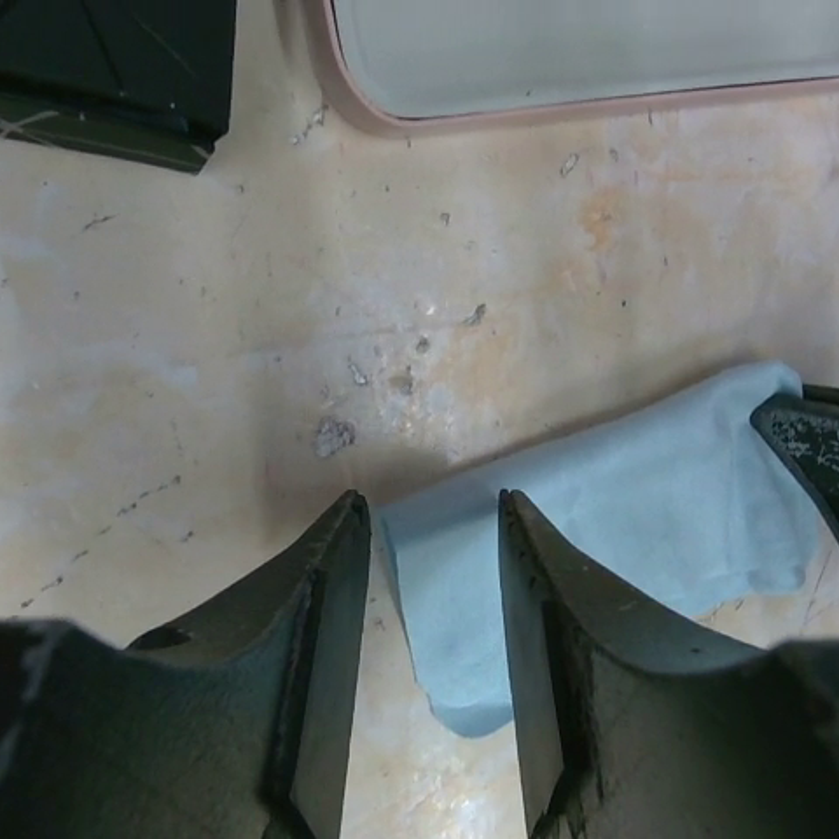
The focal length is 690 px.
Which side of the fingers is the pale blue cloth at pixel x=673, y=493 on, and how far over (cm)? 6.4 cm right to line up with the pale blue cloth at pixel x=673, y=493.
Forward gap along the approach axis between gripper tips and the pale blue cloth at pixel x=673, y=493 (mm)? Approximately 22 mm.
